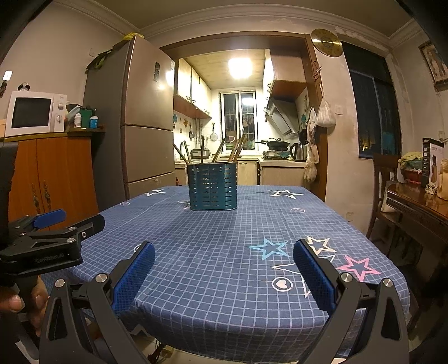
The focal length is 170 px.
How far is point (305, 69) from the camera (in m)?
1.300
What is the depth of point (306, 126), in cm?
141.1
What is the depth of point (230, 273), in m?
0.228
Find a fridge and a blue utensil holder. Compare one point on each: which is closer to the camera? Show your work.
Fridge: pixel (129, 92), depth ≈ 81.2 cm
Blue utensil holder: pixel (212, 182), depth ≈ 49.9 cm
Depths: 49.9 < 81.2
Answer: blue utensil holder
